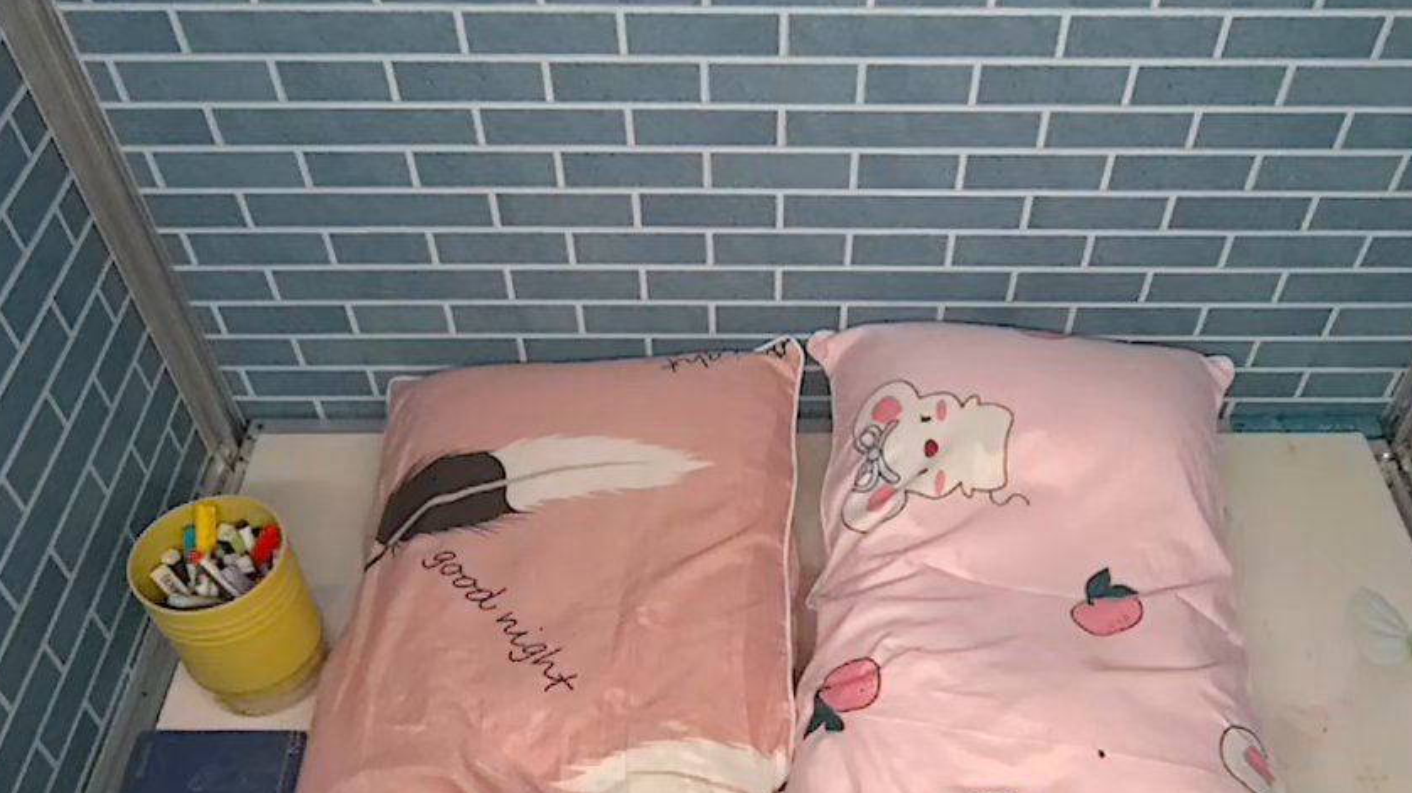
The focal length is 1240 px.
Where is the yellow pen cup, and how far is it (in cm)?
(219, 573), 94.5 cm
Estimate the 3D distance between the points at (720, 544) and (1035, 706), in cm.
30.0
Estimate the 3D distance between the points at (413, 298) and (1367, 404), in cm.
94.8
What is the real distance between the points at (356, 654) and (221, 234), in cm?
41.2
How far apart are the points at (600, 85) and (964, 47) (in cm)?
28.9
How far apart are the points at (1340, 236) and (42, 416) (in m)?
1.097
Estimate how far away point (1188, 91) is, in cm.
99.4
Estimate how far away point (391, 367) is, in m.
1.217
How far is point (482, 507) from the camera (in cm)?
106.6
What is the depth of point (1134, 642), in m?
0.933
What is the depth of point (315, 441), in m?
1.245
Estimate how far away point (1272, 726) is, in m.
1.029
